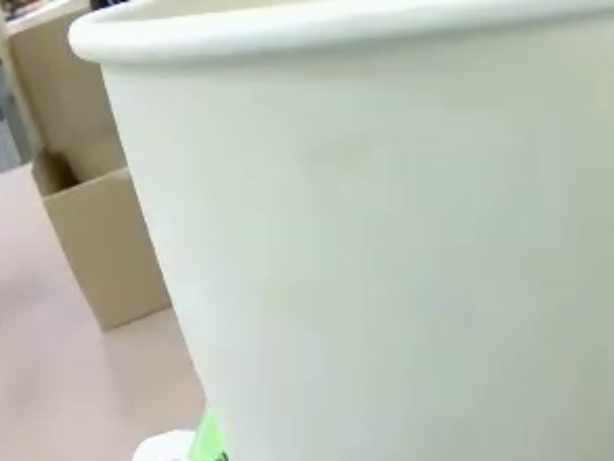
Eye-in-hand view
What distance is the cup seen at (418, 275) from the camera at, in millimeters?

The cup seen at (418, 275) lies at roughly 70 mm from the camera.

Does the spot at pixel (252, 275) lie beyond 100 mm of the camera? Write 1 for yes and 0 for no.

0

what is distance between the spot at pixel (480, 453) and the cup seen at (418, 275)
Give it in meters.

The distance from the spot at pixel (480, 453) to the cup seen at (418, 275) is 0.024 m.

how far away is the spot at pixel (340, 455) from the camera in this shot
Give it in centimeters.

The spot at pixel (340, 455) appears at a camera distance of 8.4 cm.

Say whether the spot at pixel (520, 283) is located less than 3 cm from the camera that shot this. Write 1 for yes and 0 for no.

0

